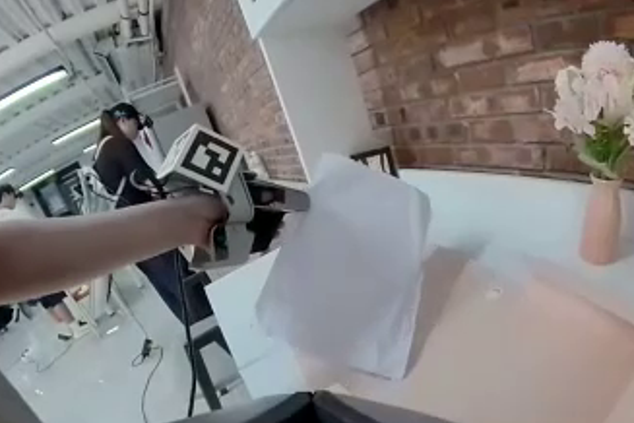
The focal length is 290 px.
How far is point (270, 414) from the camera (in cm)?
8.7
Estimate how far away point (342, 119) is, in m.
0.747
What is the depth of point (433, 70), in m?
0.604
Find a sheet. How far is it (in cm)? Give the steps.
Pixel: (344, 272)
Edges: (323, 359), (391, 175)
Apparent size = √((391 − 323)² + (359 − 175)²) = 196 px
Physical size ≈ 26.6 cm
Distance = focal length × physical size ÷ apparent size = 290 × 26.6 ÷ 196 = 39.4 cm
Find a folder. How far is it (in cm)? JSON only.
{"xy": [547, 359], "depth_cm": 25.7}
